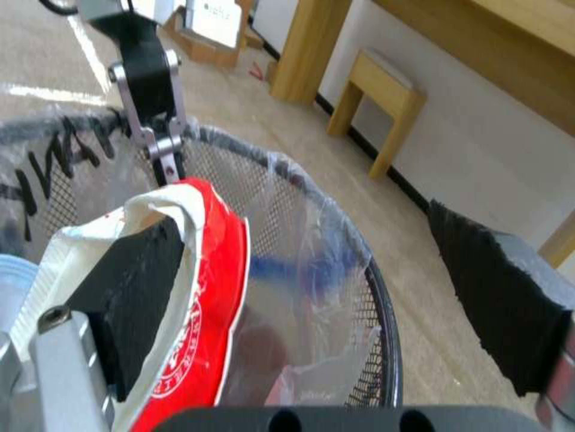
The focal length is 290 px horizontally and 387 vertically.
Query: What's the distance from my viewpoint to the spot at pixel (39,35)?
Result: ~107 cm
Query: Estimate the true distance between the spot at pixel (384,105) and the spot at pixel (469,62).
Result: ~41 cm
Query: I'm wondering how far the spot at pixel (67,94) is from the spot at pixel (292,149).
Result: ~85 cm
